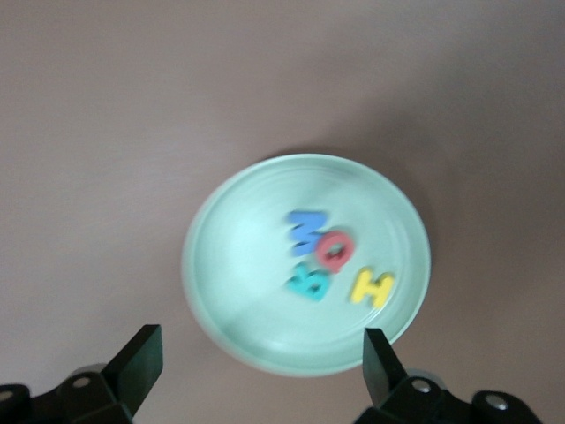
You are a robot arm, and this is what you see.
Question: Robot, how far forward along the gripper's pointing direction is the green plate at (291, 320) from your fingertips?
Options: 7 cm | 15 cm | 33 cm
Answer: 15 cm

Question: Would the gripper have to move left or right to meet the green plate?
Options: right | left
Answer: right

